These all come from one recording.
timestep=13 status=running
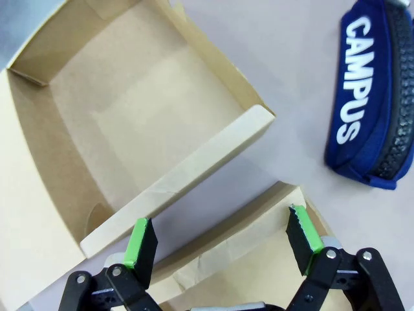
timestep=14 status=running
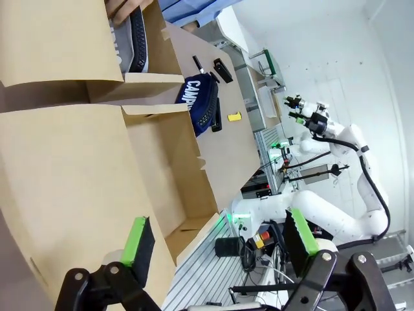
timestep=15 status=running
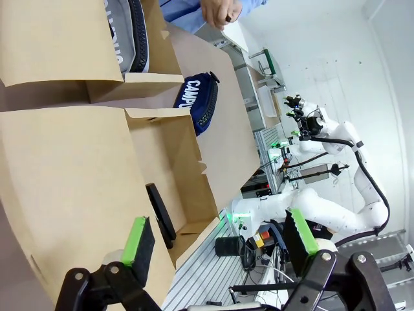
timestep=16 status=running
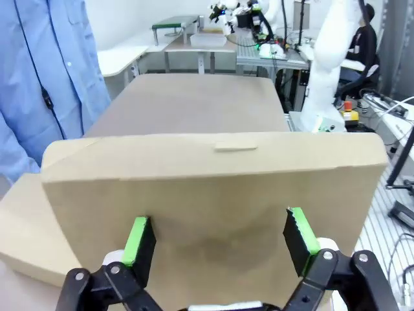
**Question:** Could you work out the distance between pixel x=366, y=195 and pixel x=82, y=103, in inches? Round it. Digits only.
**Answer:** 29

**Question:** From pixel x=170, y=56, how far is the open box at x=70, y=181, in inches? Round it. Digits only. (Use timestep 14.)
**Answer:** 15

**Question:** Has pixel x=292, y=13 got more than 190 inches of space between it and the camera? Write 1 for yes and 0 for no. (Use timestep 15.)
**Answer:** 0

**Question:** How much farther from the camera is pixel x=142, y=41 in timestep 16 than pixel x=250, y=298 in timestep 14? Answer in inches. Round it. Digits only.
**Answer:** 38

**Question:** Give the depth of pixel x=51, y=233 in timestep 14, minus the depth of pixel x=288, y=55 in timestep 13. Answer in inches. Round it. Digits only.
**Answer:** -4

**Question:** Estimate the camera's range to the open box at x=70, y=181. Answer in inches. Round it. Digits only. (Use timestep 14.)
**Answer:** 7

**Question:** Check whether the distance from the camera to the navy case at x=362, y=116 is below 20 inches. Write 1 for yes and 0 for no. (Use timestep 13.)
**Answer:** 1

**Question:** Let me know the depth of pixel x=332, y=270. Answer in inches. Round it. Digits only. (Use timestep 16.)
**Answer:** 3

